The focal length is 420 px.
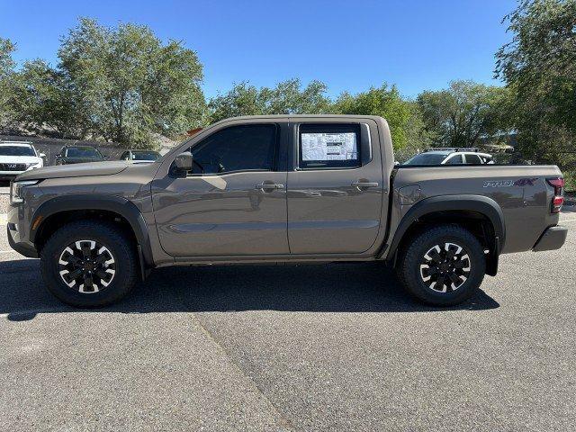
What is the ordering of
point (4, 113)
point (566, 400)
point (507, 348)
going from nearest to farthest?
point (566, 400) → point (507, 348) → point (4, 113)

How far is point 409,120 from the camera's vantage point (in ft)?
129

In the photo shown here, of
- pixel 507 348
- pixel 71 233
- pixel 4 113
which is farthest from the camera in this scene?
pixel 4 113

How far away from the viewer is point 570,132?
56.6ft

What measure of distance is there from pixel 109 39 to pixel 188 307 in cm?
2462

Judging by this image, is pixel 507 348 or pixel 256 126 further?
pixel 256 126

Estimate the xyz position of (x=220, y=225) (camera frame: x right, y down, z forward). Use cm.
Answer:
(-64, 9, 392)

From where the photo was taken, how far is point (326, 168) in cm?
402

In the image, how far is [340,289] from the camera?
466 cm

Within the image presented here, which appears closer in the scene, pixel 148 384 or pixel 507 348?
pixel 148 384

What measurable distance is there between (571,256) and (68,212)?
6.92 meters

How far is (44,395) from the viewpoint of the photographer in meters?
2.59

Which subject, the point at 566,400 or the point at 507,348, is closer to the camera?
the point at 566,400

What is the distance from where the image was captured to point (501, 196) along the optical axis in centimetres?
400

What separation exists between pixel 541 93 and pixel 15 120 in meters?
28.0

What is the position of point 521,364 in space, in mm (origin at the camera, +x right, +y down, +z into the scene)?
(1696, 1082, 3016)

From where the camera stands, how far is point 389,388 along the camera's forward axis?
2695 millimetres

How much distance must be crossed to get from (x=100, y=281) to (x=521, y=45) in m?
19.0

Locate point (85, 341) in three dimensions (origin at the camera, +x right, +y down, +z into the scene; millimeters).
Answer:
(-1619, 1002, 3312)

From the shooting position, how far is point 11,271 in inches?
204

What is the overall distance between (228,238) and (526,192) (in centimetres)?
292

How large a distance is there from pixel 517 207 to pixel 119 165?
397 cm

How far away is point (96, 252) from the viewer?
393cm
